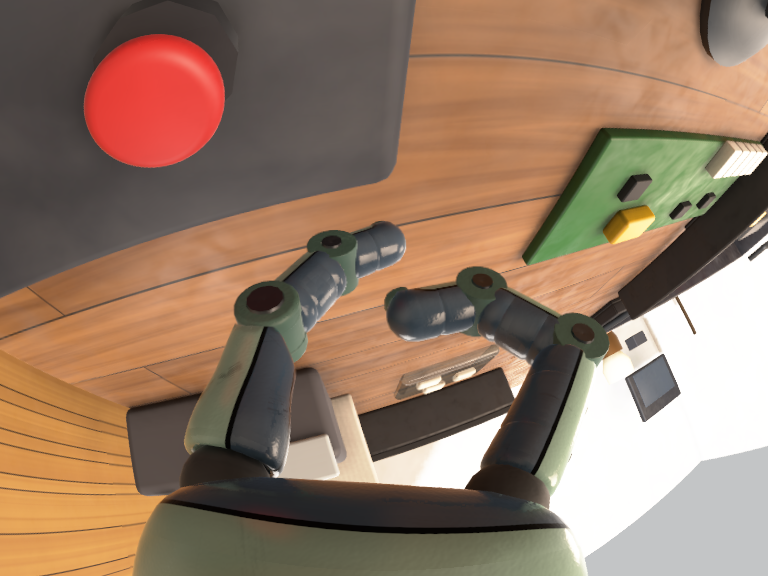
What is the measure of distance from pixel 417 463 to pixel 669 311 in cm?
317.0

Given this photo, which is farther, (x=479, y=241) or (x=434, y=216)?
(x=479, y=241)

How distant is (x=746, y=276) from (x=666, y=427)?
1864 mm

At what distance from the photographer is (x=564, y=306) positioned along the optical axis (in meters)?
0.670

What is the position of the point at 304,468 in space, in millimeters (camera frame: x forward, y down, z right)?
(384, 214, -94)

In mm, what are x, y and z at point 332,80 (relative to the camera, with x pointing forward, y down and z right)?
(86, -56, -14)

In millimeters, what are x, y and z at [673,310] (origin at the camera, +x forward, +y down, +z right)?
(3072, 249, 3197)

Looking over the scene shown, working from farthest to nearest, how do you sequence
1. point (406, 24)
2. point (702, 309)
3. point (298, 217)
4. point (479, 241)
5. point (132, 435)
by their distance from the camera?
point (702, 309) → point (132, 435) → point (479, 241) → point (298, 217) → point (406, 24)

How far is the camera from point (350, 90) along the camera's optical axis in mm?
91

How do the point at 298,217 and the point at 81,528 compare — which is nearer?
the point at 298,217

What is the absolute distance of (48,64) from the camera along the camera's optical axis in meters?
0.046

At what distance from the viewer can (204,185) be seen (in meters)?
0.102

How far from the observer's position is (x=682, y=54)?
0.157 m

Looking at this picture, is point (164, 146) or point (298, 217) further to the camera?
point (298, 217)

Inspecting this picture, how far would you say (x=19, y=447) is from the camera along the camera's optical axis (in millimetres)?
542

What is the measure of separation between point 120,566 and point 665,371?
4200 millimetres

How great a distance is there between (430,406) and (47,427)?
47.31 inches

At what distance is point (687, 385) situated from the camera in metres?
2.955

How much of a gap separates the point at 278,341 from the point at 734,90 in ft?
1.466

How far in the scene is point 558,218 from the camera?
295 millimetres

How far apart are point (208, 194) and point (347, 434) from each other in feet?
2.036

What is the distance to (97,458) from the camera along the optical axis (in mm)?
889

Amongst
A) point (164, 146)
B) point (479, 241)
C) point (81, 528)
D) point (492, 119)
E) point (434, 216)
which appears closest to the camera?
point (164, 146)
